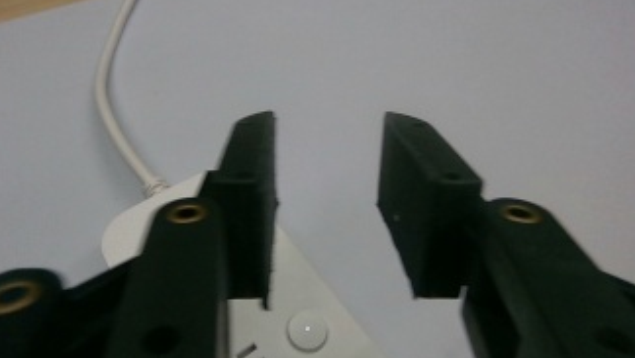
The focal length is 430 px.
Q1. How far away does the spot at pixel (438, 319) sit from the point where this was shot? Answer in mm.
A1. About 195 mm.

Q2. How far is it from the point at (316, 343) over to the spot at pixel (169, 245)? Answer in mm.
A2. About 103 mm.

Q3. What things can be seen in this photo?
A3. Black gripper fingers, a white device with a cord, and a pale surface

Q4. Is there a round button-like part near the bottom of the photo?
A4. Yes

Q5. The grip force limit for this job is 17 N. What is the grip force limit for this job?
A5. 17 N

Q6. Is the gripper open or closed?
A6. Open

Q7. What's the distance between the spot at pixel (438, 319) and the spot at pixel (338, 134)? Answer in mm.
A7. About 121 mm.

